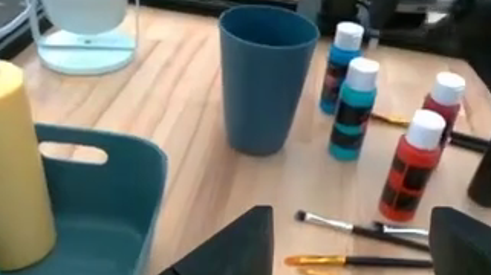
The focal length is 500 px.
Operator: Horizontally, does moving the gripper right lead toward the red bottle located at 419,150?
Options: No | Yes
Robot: Yes
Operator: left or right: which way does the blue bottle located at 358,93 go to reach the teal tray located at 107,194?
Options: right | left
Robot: left
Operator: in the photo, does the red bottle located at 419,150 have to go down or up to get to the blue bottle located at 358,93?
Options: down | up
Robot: up
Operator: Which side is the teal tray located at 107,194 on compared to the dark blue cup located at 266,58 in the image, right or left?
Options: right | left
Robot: left
